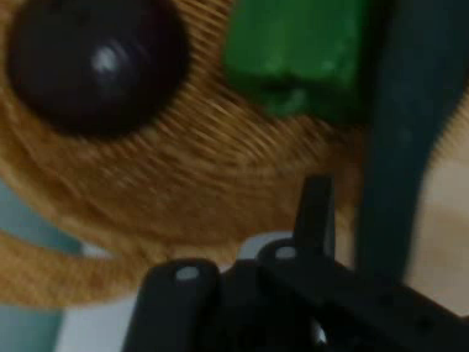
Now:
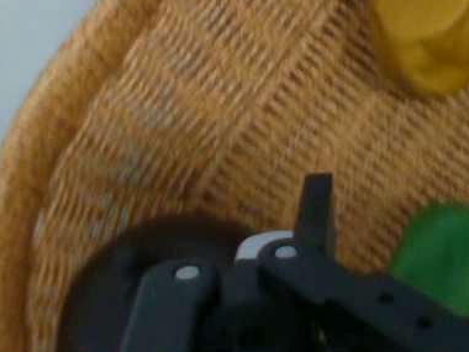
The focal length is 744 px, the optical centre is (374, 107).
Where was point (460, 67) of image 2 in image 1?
out of view
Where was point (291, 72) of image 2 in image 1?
out of view
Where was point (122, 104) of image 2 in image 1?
out of view
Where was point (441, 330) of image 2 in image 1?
on the gripper
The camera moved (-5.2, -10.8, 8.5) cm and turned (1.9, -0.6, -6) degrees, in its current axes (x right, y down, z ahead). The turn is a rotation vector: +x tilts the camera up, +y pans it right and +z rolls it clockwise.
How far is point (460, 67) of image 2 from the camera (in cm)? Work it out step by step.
In image 1: out of view, so can't triangulate
Depth by eye: about 29.3 cm
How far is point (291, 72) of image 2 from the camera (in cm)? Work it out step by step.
In image 1: out of view, so can't triangulate
Depth by eye: about 33.6 cm
